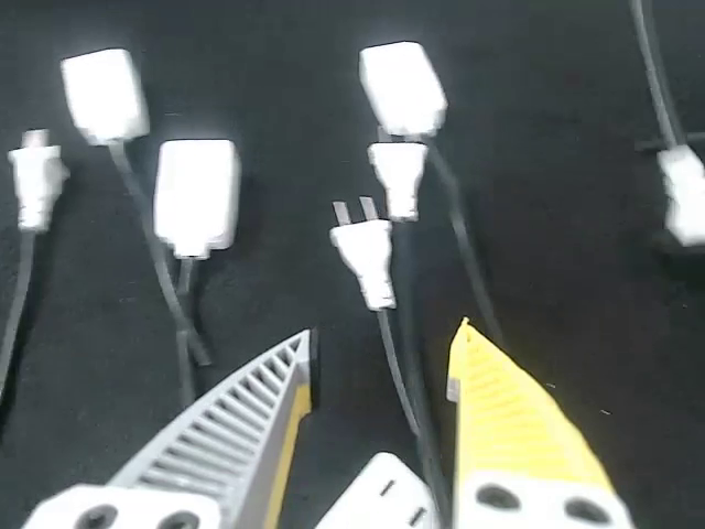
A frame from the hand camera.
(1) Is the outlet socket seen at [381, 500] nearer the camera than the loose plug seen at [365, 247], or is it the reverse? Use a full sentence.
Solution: Of the loose plug seen at [365, 247] and the outlet socket seen at [381, 500], the one nearer the lens is the outlet socket.
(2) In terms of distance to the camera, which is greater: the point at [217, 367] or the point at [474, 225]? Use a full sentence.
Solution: Comparing the point at [217, 367] with the point at [474, 225], the object at greater depth is the point at [474, 225].
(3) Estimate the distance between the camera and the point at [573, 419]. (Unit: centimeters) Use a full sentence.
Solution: The scene depth at the point at [573, 419] is 19.4 centimeters.
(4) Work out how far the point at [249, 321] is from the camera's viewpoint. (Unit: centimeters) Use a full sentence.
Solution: The z-distance from the camera to the point at [249, 321] is 21.4 centimeters.
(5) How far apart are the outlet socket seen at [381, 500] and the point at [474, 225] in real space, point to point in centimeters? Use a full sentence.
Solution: Going straight from the outlet socket seen at [381, 500] to the point at [474, 225] covers 13.2 centimeters.
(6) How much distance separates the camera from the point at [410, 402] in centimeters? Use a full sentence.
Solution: The scene depth at the point at [410, 402] is 19.6 centimeters.
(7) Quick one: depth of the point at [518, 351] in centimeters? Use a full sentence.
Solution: In camera coordinates, the point at [518, 351] has a depth of 20.7 centimeters.
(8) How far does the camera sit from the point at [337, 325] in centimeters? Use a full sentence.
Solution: The picture puts the point at [337, 325] at a depth of 21.2 centimeters.
